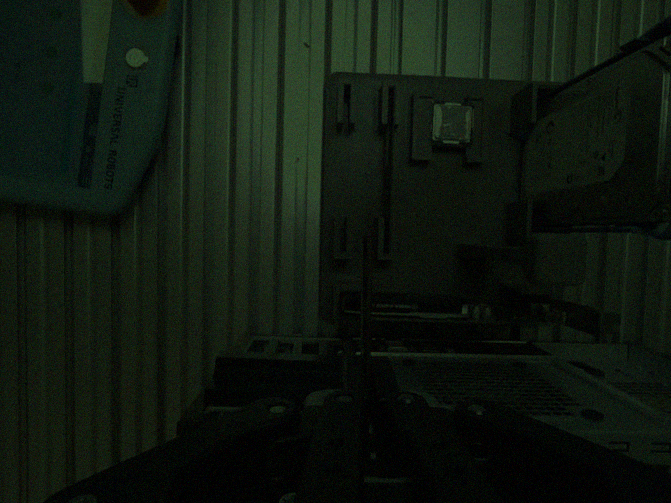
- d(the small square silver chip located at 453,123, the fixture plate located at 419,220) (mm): 85
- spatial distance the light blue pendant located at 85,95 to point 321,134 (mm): 188
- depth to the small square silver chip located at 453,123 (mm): 343
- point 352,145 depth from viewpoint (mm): 350
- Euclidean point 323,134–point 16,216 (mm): 273
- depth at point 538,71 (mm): 363
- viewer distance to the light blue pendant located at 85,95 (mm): 320
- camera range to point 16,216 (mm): 353
